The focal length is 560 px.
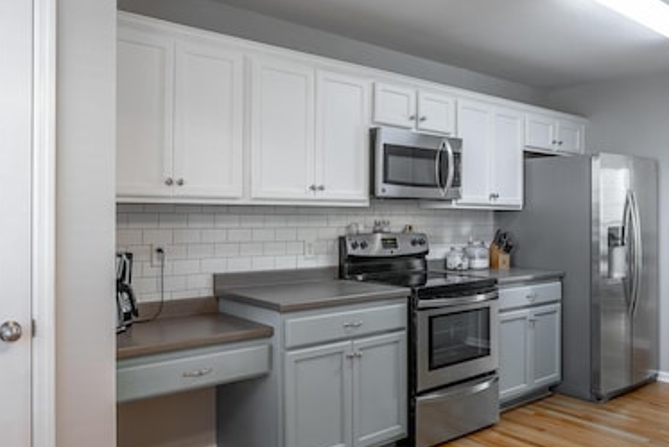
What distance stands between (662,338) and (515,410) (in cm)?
164

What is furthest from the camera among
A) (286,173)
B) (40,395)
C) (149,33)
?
(286,173)

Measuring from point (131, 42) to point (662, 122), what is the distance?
4.23 meters

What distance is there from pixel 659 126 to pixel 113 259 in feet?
14.7

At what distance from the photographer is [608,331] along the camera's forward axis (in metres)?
4.16

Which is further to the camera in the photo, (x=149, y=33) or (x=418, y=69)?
(x=418, y=69)

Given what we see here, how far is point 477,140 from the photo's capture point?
13.5ft

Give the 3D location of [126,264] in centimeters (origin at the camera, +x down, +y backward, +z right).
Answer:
(18, -245, -93)

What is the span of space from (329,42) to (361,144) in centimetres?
79

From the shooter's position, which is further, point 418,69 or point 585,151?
point 585,151

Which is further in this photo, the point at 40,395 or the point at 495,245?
the point at 495,245

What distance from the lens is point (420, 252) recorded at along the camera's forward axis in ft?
12.9

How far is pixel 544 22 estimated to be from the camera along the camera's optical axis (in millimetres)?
3419

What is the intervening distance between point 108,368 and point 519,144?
11.5 ft

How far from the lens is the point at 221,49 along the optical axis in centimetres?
273

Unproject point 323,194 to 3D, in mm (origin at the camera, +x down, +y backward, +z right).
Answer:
(-167, -3177, -65)

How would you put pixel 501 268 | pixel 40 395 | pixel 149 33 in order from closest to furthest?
pixel 40 395
pixel 149 33
pixel 501 268

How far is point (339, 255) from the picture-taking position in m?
3.55

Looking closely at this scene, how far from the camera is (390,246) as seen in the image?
147 inches

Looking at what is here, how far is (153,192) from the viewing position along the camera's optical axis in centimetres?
252

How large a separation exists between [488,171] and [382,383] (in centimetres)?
193

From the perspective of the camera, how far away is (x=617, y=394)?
14.0 feet

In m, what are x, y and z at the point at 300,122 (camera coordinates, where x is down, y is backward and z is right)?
(-0.56, -3.05, -0.19)
